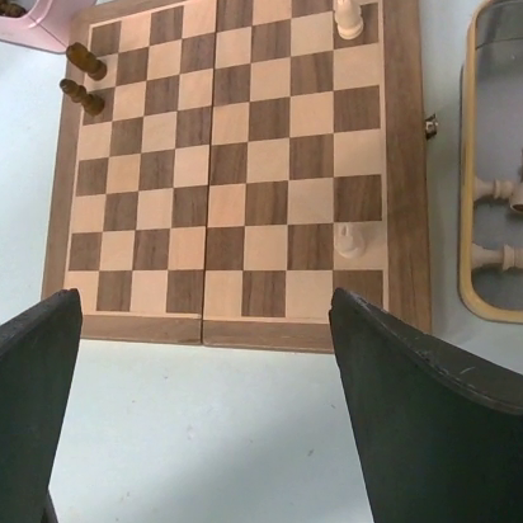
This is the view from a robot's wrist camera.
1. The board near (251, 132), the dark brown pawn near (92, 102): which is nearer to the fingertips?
board
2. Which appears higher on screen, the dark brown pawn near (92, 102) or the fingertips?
the dark brown pawn near (92, 102)
